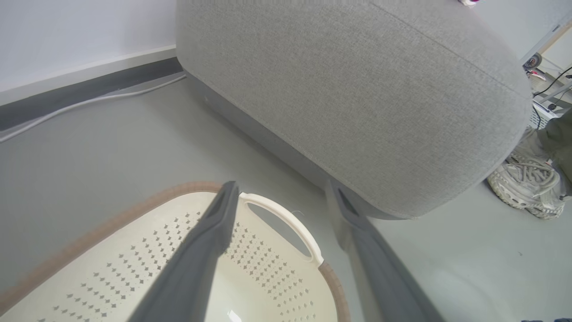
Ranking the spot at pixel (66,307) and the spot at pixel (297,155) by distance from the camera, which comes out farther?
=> The spot at pixel (297,155)
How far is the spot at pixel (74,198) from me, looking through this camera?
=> About 312 mm
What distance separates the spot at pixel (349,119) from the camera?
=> About 290 mm
